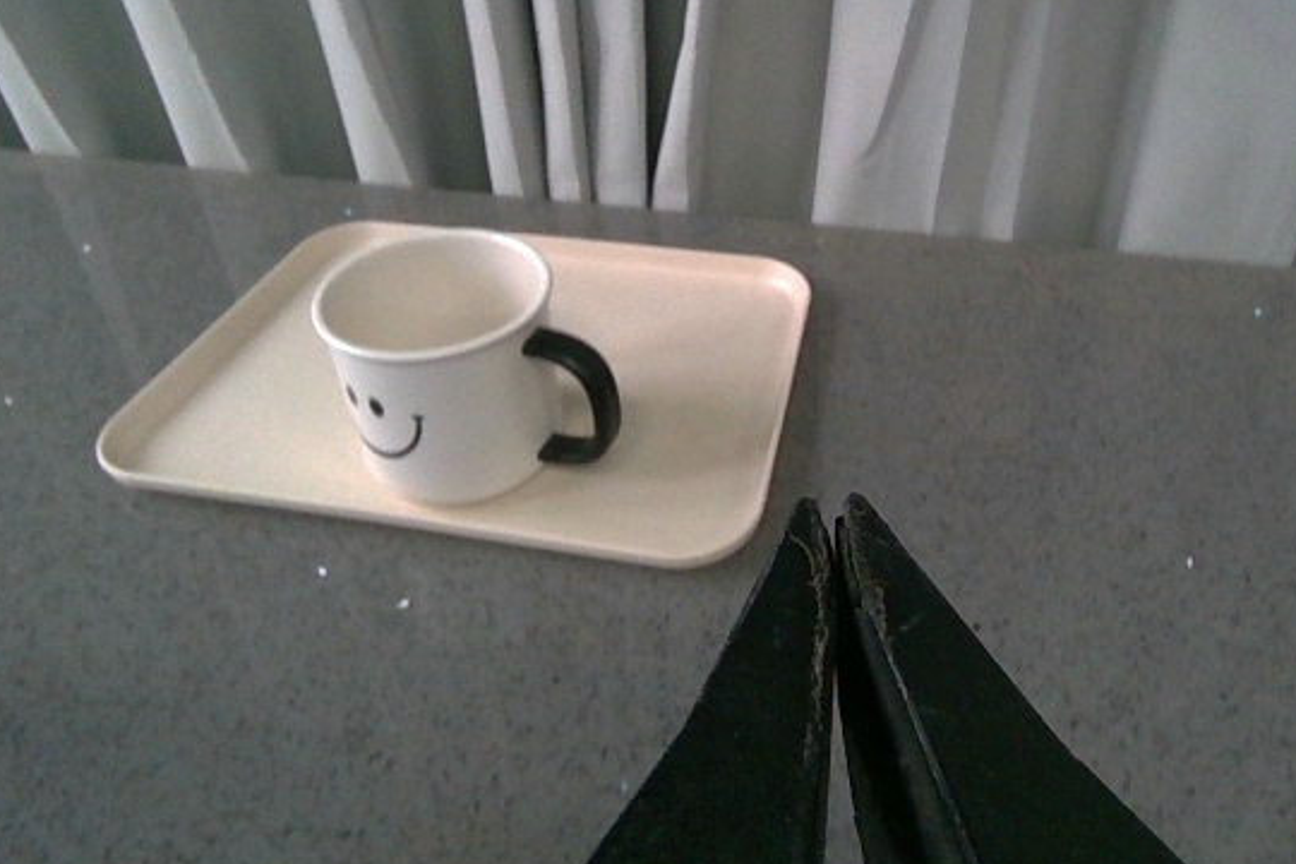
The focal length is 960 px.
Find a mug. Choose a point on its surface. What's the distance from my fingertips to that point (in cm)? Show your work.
Where the fingertips would meet: at (829, 526), depth ≈ 10.0 cm
Mug: at (430, 322), depth ≈ 44.2 cm
Forward = object depth − fingertip depth = 44.2 − 10.0 = 34.2 cm
Right of the fingertips ≈ -15.8 cm
Down from the fingertips ≈ -1.7 cm
Total distance = √(forward² + right² + down²) = √(34.2² + (-15.8)² + (-1.7)²) = 37.7 cm
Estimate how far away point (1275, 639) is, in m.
0.35
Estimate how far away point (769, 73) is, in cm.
57.6
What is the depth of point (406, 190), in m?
0.66
